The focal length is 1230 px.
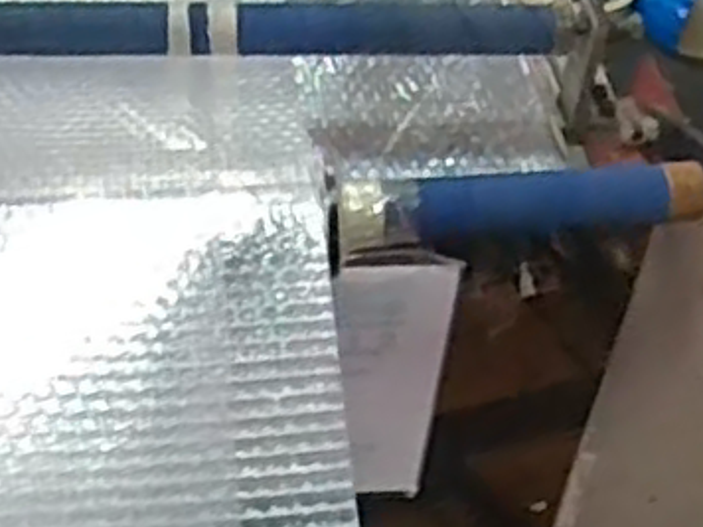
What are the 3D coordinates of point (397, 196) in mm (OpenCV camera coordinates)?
(27, -39, 718)

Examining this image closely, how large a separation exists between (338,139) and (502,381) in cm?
24.7

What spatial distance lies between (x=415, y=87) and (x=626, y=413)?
0.340 metres

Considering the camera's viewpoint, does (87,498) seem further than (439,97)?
No

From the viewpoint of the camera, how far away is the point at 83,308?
65.1 centimetres

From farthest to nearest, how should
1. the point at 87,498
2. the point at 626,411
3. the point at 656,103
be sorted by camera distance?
the point at 626,411, the point at 656,103, the point at 87,498

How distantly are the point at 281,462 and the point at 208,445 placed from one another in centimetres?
3.8

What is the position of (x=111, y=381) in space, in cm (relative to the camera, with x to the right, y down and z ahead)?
(-12.3, 6.1, 62.5)

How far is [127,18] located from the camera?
0.842m

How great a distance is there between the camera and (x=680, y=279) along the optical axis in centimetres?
93.8

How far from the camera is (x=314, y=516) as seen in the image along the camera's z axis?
1.977 feet

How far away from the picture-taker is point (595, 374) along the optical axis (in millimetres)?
1021

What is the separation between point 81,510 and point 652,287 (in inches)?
20.48

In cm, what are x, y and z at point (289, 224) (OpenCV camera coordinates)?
(-3.5, -2.2, 69.3)

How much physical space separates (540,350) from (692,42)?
287mm

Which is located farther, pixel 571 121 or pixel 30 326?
pixel 571 121

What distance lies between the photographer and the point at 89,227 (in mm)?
687

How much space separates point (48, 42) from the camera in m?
0.848

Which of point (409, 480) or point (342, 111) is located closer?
point (342, 111)

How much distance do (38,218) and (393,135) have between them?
31.4 cm

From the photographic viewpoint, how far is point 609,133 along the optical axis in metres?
0.934

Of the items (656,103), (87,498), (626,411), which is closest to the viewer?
(87,498)

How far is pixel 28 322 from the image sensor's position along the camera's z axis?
25.27 inches
